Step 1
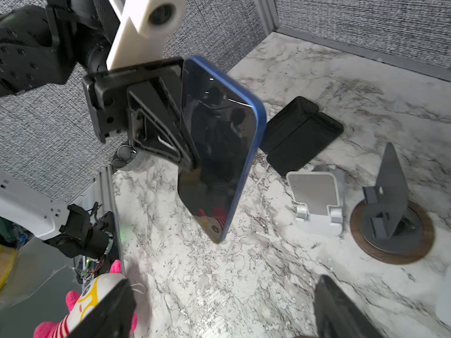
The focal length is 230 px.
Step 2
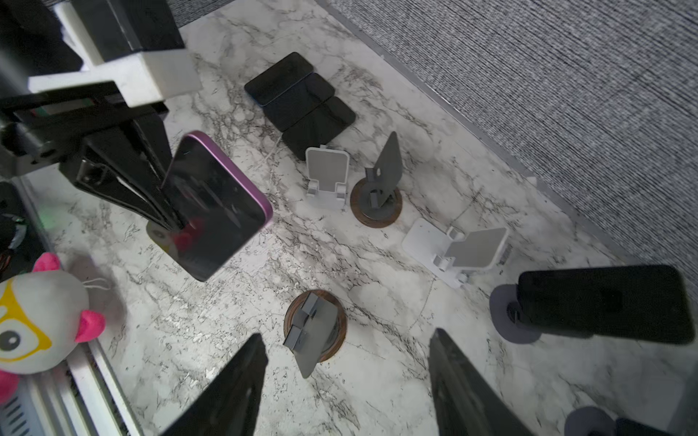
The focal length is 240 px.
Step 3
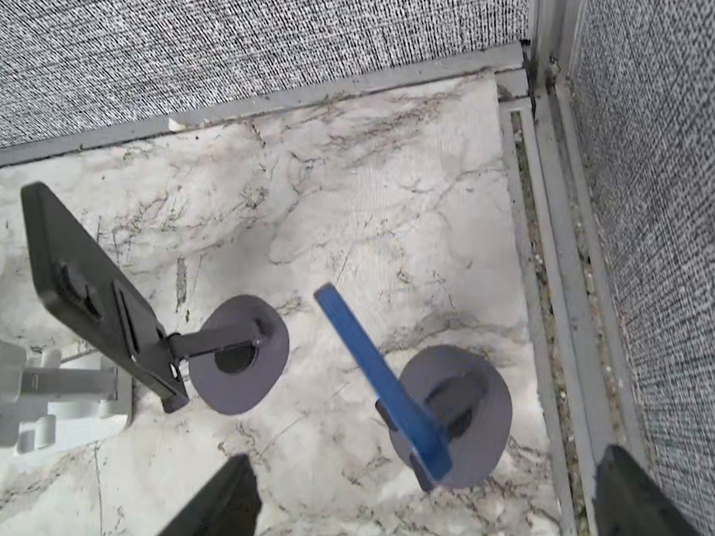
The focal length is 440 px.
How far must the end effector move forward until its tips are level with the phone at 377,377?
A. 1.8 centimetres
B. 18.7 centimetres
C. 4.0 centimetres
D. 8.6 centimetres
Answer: C
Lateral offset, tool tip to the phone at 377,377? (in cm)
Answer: left by 0.8 centimetres
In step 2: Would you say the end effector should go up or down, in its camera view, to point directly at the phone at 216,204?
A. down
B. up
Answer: B
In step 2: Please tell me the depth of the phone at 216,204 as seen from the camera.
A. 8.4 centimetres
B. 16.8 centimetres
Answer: B
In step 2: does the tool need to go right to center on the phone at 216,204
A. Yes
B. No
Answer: B
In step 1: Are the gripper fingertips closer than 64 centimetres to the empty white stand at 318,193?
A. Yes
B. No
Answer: A
